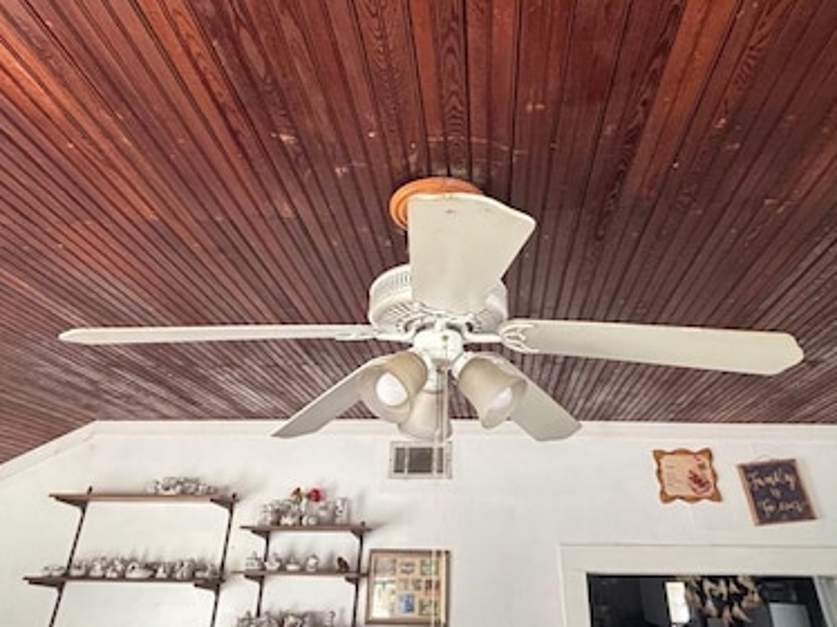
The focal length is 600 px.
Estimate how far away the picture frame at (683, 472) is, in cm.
318.9
